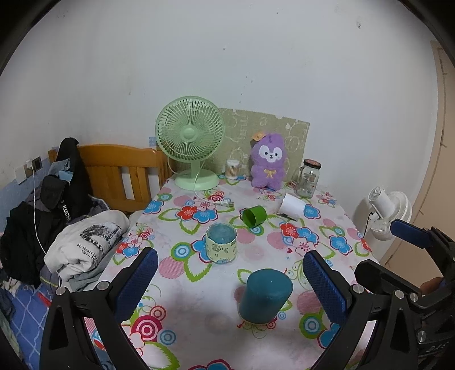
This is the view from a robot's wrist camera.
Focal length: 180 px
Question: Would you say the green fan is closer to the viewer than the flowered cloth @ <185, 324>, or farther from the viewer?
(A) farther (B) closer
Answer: A

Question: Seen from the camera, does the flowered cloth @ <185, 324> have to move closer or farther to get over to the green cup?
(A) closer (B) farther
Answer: B

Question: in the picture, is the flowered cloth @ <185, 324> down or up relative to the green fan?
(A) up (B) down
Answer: B

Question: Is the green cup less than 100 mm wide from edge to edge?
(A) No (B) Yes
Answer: B

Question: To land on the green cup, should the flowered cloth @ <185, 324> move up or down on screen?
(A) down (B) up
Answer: B

